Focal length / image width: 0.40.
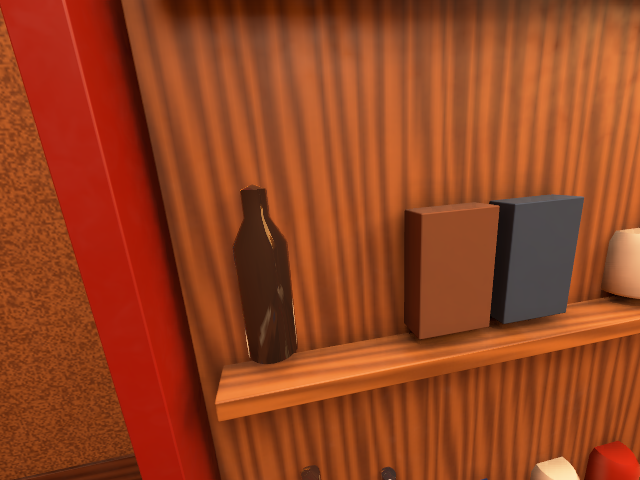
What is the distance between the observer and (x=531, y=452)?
0.497 meters

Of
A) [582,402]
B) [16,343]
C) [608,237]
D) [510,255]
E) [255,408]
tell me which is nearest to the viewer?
[255,408]

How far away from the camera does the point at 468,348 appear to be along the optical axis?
0.347 m

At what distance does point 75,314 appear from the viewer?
2.665 feet

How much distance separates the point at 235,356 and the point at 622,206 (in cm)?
58.9

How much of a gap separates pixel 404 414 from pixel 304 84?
472 mm

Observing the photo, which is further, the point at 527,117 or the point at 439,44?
the point at 527,117

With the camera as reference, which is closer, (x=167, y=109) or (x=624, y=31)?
(x=167, y=109)

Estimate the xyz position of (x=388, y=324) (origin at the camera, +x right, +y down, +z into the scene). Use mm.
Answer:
(94, 116, 379)

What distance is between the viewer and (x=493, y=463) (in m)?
0.485

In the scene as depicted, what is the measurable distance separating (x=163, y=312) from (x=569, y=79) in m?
0.553

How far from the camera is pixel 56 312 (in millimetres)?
801

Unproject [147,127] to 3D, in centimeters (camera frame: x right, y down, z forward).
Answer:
(-17.2, -11.2, 27.5)

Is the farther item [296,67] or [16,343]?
[16,343]

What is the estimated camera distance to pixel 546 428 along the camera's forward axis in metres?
0.490

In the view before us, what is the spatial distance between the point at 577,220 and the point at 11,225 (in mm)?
1205

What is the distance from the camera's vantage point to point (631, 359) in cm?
49.0

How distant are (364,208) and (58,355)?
3.438 feet

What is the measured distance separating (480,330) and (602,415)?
15.09 inches

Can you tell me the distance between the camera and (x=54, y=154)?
0.679 ft

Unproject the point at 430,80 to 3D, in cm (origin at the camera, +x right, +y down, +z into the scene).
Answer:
(12.6, -18.2, 31.4)

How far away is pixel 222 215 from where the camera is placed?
30.6 cm

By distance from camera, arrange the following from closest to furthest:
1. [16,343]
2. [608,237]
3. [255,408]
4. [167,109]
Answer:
1. [167,109]
2. [255,408]
3. [608,237]
4. [16,343]
